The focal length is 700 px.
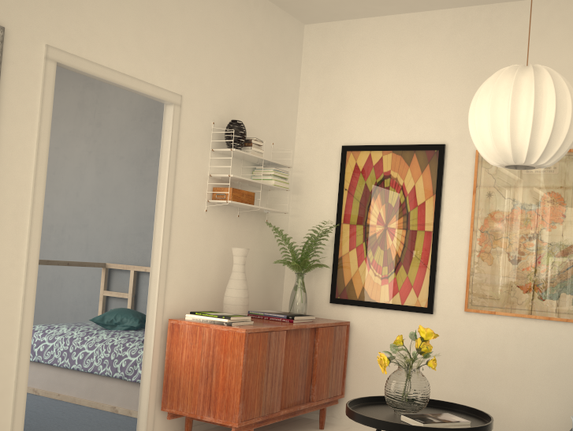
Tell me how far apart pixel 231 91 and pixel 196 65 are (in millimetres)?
361

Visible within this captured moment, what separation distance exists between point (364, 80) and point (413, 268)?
4.59 feet

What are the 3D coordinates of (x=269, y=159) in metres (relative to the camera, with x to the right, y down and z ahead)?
(-0.11, -0.40, 4.99)

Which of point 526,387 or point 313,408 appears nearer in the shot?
point 526,387

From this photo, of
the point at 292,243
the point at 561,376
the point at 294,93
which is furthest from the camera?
the point at 294,93

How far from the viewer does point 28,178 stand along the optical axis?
3316mm

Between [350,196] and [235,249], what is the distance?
1044 millimetres

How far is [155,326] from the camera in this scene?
159 inches

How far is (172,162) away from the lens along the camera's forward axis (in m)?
4.12

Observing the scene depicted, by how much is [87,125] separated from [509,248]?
3985 mm

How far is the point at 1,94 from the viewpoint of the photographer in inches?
126

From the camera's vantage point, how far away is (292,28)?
17.0 ft

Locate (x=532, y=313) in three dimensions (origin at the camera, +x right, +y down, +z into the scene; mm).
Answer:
(1520, 606, 4217)

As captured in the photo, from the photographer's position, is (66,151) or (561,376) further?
(66,151)

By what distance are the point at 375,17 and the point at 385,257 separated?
172cm

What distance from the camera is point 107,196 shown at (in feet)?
20.5

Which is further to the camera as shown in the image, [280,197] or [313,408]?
[280,197]

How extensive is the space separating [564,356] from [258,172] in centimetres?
230

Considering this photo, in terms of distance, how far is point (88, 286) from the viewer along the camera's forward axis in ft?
20.6

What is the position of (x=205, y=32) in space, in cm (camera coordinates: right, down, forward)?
(-49, -111, 435)

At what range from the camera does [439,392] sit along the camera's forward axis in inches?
177

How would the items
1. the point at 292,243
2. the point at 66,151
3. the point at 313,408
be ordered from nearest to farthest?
the point at 313,408, the point at 292,243, the point at 66,151

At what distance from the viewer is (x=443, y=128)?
4.66 meters
